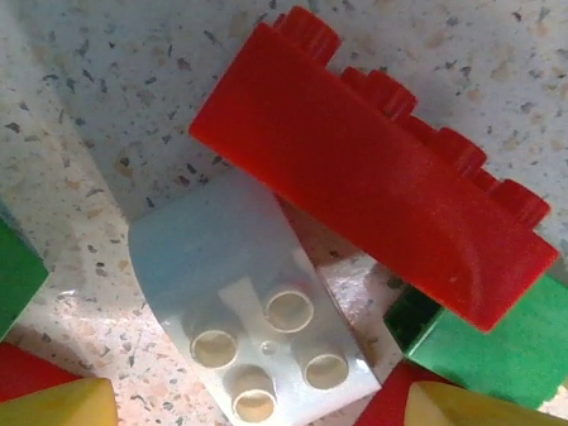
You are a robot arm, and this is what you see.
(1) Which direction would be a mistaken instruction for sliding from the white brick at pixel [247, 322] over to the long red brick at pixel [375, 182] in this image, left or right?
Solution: left
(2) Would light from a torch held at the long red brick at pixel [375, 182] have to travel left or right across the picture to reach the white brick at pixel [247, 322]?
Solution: left
